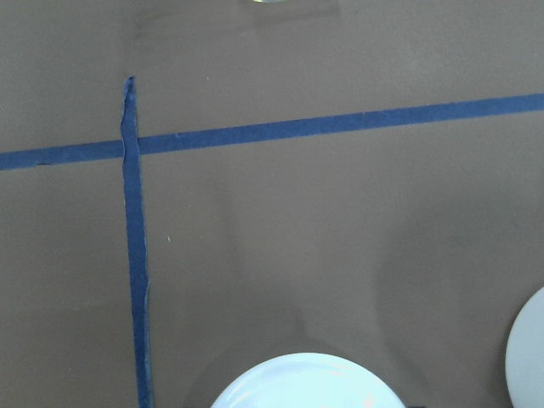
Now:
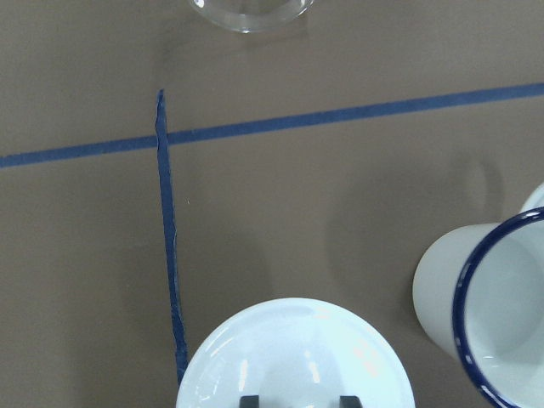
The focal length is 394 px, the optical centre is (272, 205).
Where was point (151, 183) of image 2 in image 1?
[112, 210]
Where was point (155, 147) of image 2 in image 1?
[119, 157]
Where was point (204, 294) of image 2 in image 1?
[190, 382]
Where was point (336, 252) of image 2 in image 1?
[389, 313]
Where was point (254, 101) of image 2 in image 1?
[267, 96]
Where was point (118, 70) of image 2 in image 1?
[69, 47]
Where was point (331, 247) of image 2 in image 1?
[381, 307]
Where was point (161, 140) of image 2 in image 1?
[128, 148]
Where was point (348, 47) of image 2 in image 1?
[395, 28]
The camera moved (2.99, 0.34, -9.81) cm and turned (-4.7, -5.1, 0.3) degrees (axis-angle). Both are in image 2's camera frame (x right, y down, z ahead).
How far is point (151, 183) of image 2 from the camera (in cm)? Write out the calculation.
In image 1: (112, 210)
Lens distortion: small
Without the rotation = (112, 210) rotated by (4.7, 5.1, -0.3) degrees = (151, 179)
Parallax in y = 179 - 183 = -4 px, too small to triangulate
Depth ≈ 31.4 cm
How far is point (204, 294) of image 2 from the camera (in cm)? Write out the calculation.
In image 1: (190, 382)
Lens distortion: small
Without the rotation = (190, 382) rotated by (4.7, 5.1, -0.3) degrees = (229, 343)
Parallax in y = 343 - 294 = 49 px
Pixels from centre = 343 - 205 = 138 px
Depth = (focal length * move down - pixels from centre * move ahead) / parallax = (394 * 0.34 - 138 * (-9.81)) / 49 = (133.96 - (-1353.78)) / 49 = 1487.74 / 49 = 30.4 cm
